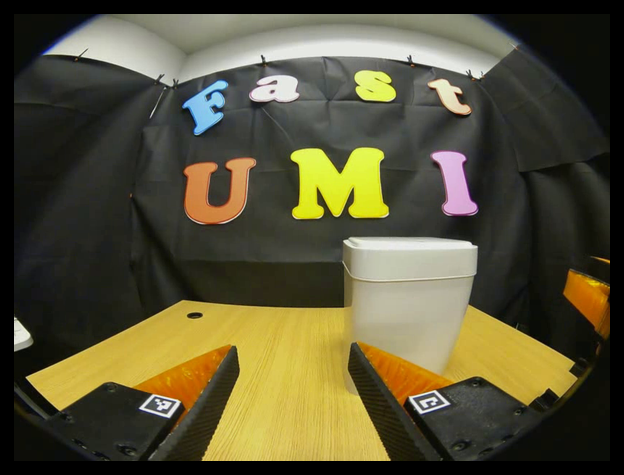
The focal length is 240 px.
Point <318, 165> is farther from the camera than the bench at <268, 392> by fifty-two centimetres.
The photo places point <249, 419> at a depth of twenty-one centimetres.
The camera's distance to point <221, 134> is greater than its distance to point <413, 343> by fifty-three centimetres.
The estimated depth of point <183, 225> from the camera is seventy-six centimetres.
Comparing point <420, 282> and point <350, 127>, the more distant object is point <350, 127>.
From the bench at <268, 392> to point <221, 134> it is ninety-four centimetres.
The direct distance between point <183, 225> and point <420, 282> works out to eighty centimetres.
